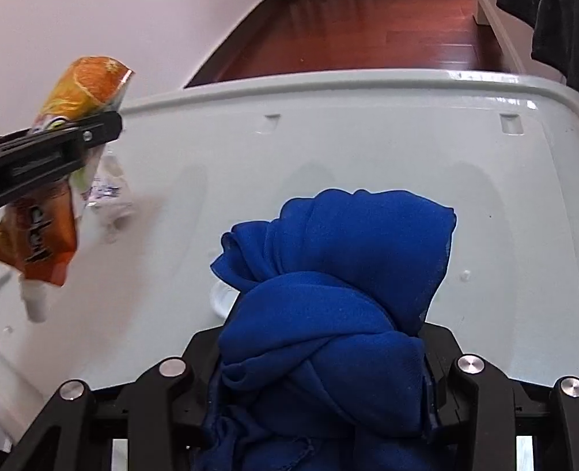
[request] How far is the spot at 302,330 from where the picture was taken? Report lengths in inches. Tell me briefly.
[reply] It's roughly 3.2 inches from the lens.
[request] How far is the spot at 360,273 from where the picture was taken? Report lengths in inches. Tell me briefly.
[reply] It's roughly 3.6 inches from the lens.
[request] How far is the spot at 249,76 from where the picture was taken? Report lengths in inches. Tell me briefly.
[reply] It's roughly 46.0 inches from the lens.
[request] How far is the spot at 375,1 from where the picture was taken? Report lengths in inches. Tell me briefly.
[reply] It's roughly 52.3 inches from the lens.
